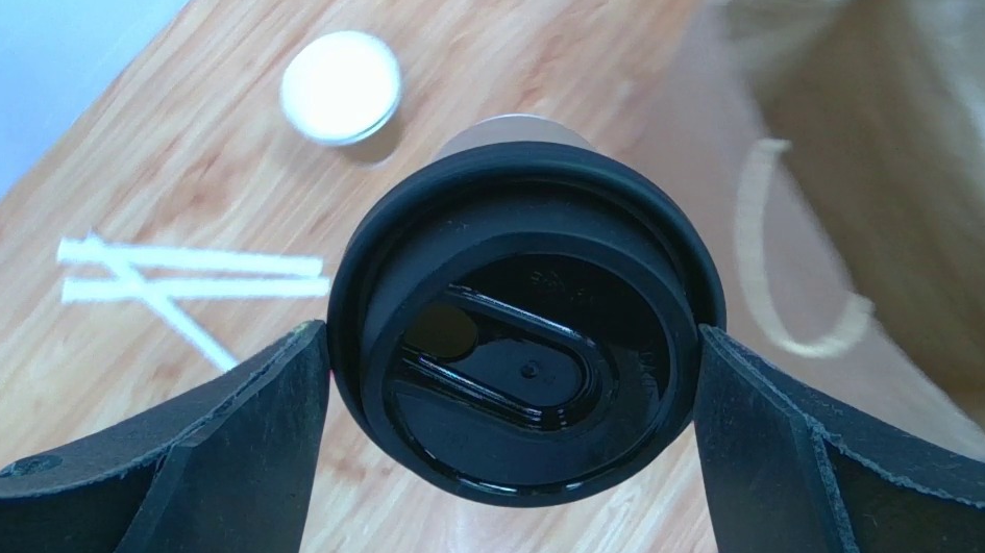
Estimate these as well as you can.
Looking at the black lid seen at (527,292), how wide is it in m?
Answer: 0.076 m
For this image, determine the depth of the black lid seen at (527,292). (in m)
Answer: 0.133 m
